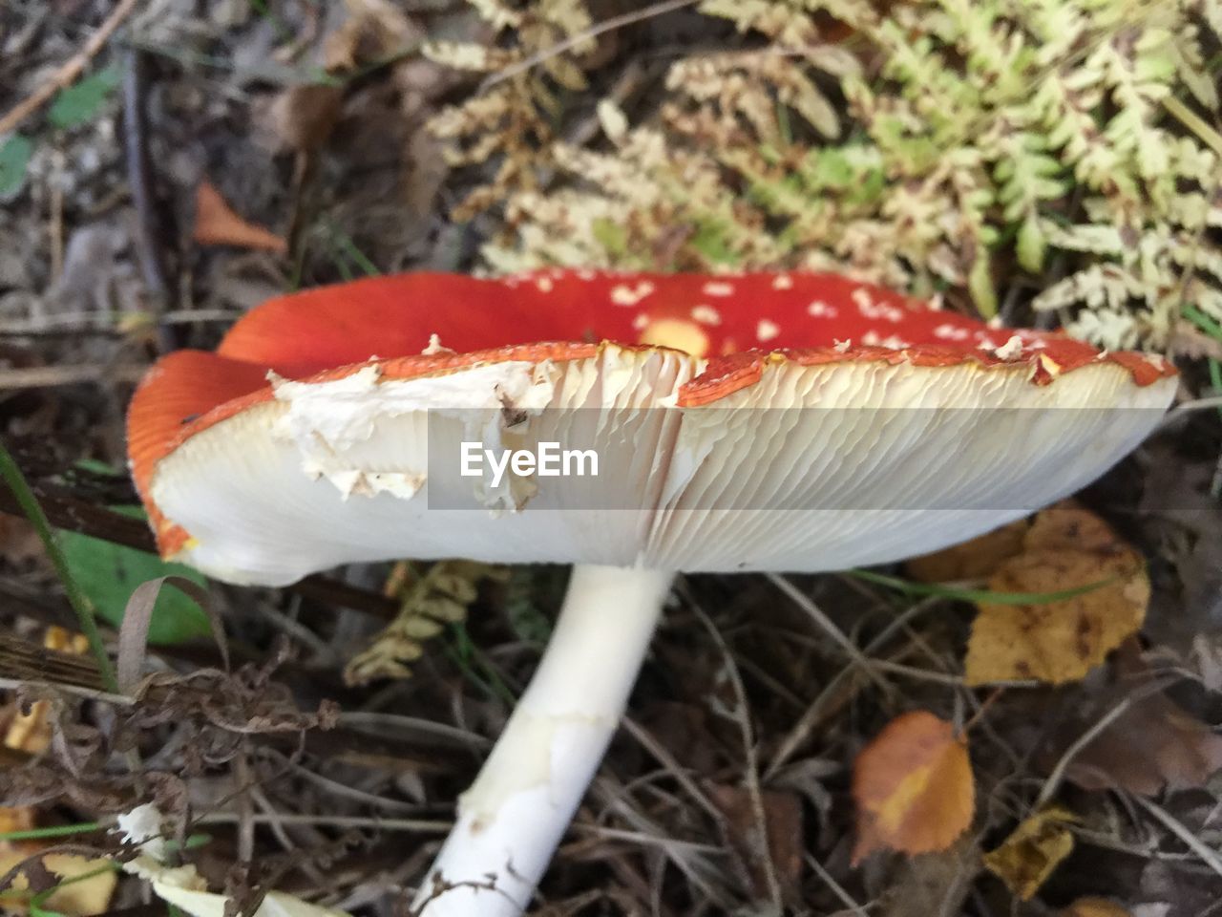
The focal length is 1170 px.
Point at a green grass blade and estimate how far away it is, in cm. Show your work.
Position in the image: (977, 592)
Endpoints: (845, 572), (1111, 582)
Apparent size = √((1111 - 845)² + (582 - 572)²) = 266 px
Physical size ≈ 3.9 cm
Distance from the camera = focal length × physical size / apparent size = 1170 × 3.9 / 266 = 17.2 cm
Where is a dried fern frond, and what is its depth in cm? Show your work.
Position in the image: (419, 619)
Endpoints: (349, 685), (475, 563)
Apparent size = √((475 - 349)² + (685 - 563)²) = 175 px
Physical size ≈ 2.8 cm
Distance from the camera = focal length × physical size / apparent size = 1170 × 2.8 / 175 = 18.7 cm
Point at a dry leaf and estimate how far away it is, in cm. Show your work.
Position in the image: (1062, 620)
Endpoints: (979, 684), (1118, 542)
Apparent size = √((1118 - 979)² + (684 - 542)²) = 199 px
Physical size ≈ 2.9 cm
Distance from the camera = focal length × physical size / apparent size = 1170 × 2.9 / 199 = 17.1 cm
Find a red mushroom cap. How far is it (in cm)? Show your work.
Position in the image: (576, 336)
Endpoints: (143, 380), (1169, 366)
Apparent size = √((1169 - 143)² + (380 - 366)²) = 1026 px
Physical size ≈ 14.2 cm
Distance from the camera = focal length × physical size / apparent size = 1170 × 14.2 / 1026 = 16.2 cm
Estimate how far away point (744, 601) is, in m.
0.19
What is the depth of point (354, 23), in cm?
22.8
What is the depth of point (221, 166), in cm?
23.4
